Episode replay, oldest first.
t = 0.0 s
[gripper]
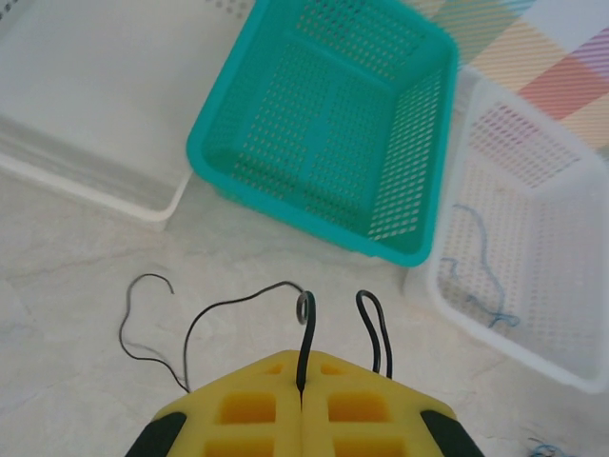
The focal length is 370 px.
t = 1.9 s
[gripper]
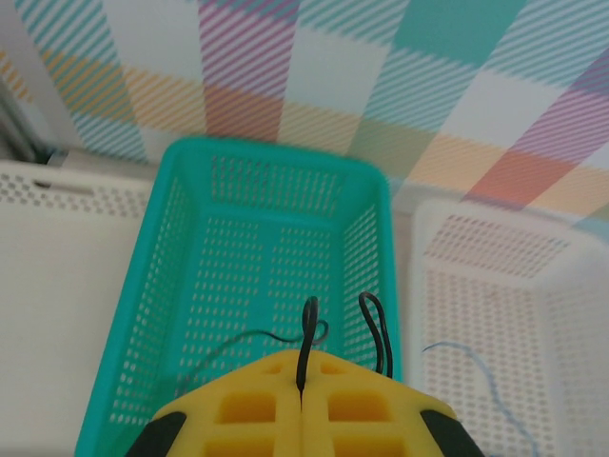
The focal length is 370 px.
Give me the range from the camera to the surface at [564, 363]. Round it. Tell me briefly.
Around 46cm.
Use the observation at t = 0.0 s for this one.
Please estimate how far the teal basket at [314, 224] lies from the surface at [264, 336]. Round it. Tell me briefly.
Roughly 14cm in a straight line.
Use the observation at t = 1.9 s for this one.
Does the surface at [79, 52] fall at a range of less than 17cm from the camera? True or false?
false
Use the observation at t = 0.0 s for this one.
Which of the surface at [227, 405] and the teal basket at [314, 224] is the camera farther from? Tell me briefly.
The teal basket at [314, 224] is farther.
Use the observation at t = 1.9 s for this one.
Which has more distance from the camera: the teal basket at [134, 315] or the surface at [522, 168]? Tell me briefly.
It's the surface at [522, 168].
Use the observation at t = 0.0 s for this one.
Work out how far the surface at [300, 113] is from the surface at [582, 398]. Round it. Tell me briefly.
I'd say 57cm.
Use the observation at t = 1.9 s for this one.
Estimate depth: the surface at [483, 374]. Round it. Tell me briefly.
It's 46cm away.
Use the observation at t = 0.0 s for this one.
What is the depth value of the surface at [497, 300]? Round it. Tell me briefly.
52cm, roughly.
